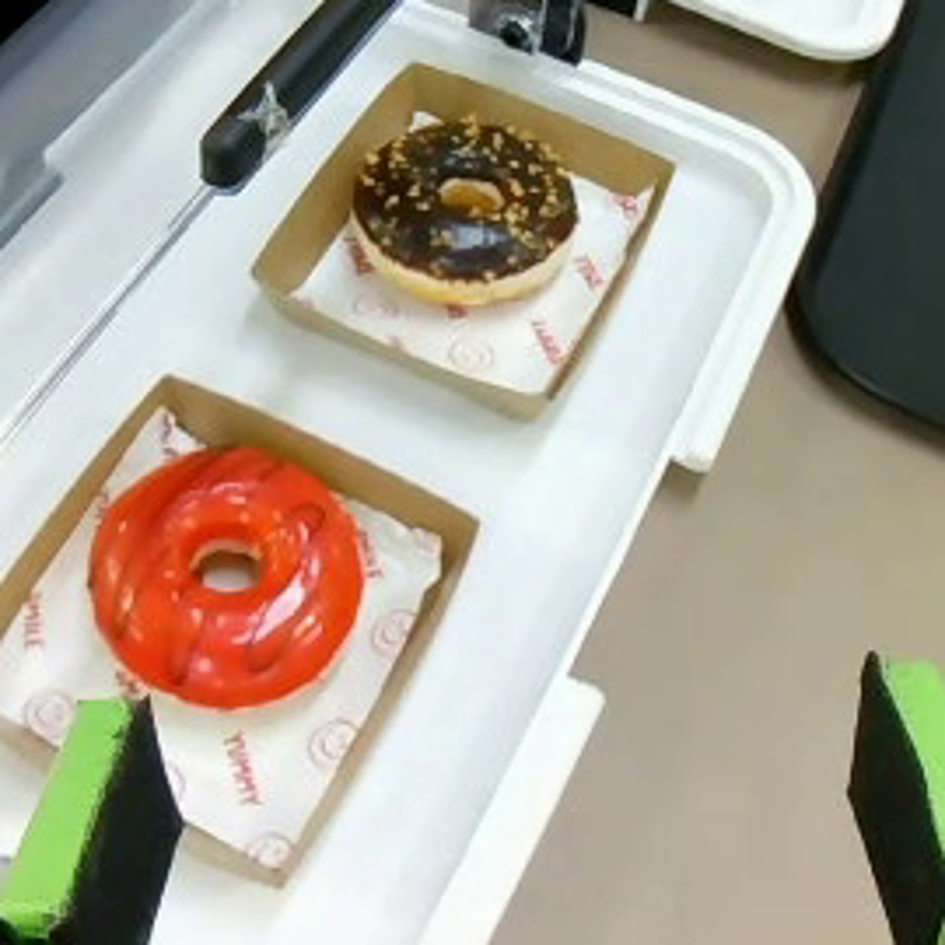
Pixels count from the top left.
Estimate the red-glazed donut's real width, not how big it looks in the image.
about 91 millimetres

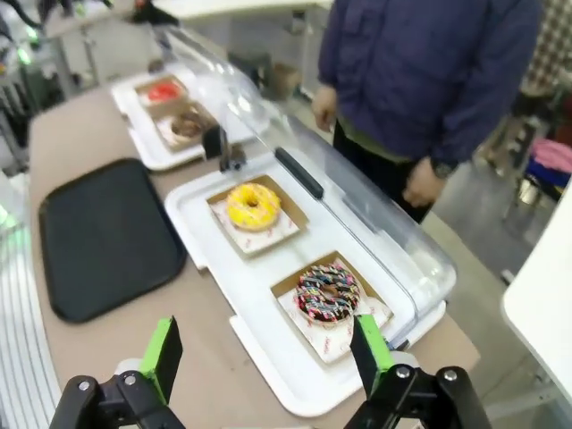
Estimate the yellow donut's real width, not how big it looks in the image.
about 91 millimetres

